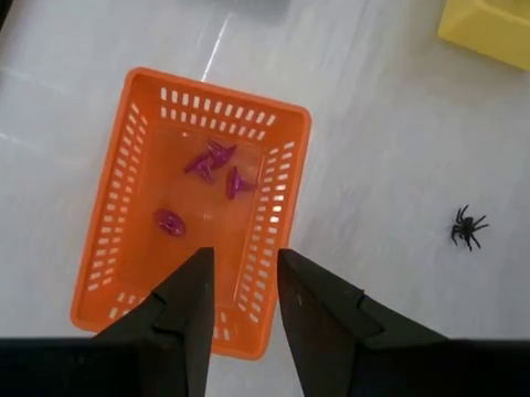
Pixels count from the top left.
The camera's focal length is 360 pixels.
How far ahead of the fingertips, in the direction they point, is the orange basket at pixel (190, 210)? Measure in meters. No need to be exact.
Close to 0.15 m.
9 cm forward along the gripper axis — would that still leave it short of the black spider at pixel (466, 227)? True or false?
true
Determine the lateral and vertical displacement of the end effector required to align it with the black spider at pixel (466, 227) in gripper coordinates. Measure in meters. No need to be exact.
In the gripper frame, pointing the fingers straight at the black spider at pixel (466, 227) calls for a shift of 0.19 m to the right and 0.06 m down.
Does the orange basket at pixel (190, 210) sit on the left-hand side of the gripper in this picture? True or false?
true
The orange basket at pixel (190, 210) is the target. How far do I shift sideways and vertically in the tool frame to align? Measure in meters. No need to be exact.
The gripper should go 0.03 m to the left and 0.04 m down.
